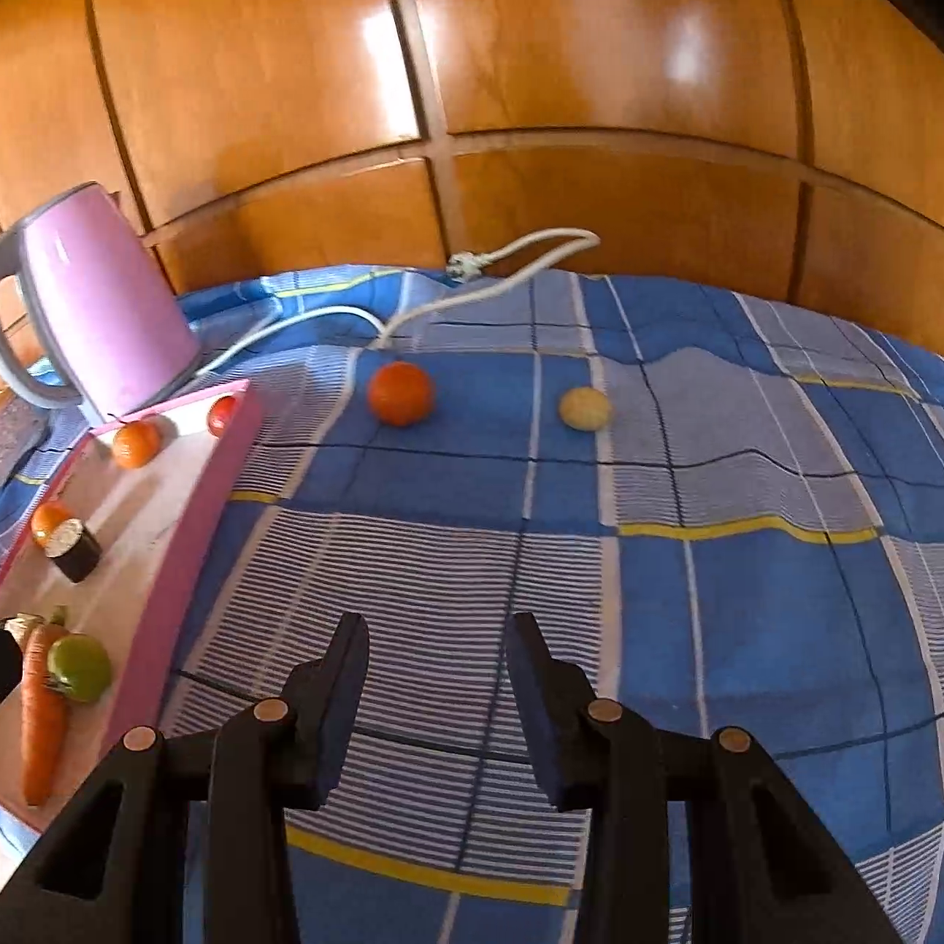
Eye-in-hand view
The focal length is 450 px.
Shifting my gaze from the red-orange fruit at <398, 393> to the small yellow fruit at <583, 409> in this shot, do my eyes move right or left?
Answer: Right.
To stop the red-orange fruit at <398, 393> from being pushed sideways into the small yellow fruit at <583, 409>, which side of the red-orange fruit at <398, 393> should a stopper go on, left or right, as the camera sees it?
Answer: Right.
